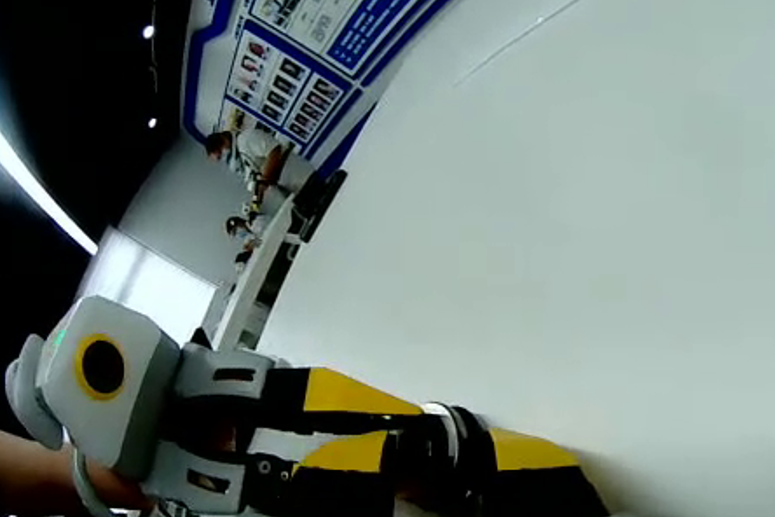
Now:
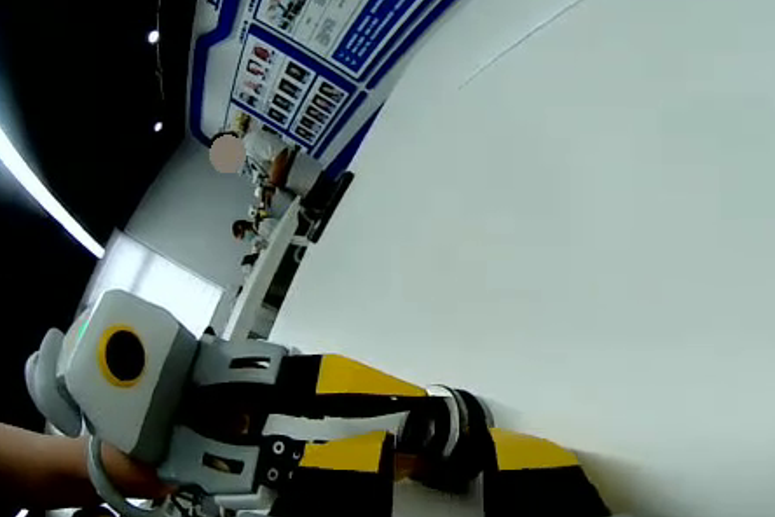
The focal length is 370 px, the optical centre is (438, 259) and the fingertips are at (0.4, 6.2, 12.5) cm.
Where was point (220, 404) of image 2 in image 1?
[204, 418]
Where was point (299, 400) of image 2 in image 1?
[286, 417]
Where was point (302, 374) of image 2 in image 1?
[289, 389]
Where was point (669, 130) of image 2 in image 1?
[670, 133]
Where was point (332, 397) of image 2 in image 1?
[321, 414]
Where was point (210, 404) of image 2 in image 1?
[194, 417]
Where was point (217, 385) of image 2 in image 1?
[200, 397]
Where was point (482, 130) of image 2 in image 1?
[476, 131]
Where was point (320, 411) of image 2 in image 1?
[309, 426]
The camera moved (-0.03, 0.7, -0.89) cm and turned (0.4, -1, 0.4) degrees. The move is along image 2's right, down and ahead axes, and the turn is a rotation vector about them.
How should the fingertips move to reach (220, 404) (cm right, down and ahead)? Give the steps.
In image 1: (204, 418)
Lens distortion: too large to triangulate
Estimated depth ≈ 14.6 cm
Right of the camera ≈ -10.5 cm
Down from the camera ≈ 7.0 cm
Offset = (right, down, depth) - fingertips = (-10.5, 7.0, 14.6) - (0.4, 6.2, 12.5) = (-10.9, 0.8, 2.1) cm
If I closed now, would that point be between the fingertips? no
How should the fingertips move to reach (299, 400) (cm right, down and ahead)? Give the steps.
In image 1: (286, 417)
Lens distortion: too large to triangulate
Estimated depth ≈ 14.2 cm
Right of the camera ≈ -5.9 cm
Down from the camera ≈ 6.0 cm
Offset = (right, down, depth) - fingertips = (-5.9, 6.0, 14.2) - (0.4, 6.2, 12.5) = (-6.3, -0.2, 1.7) cm
If I closed now, would that point be between the fingertips? no
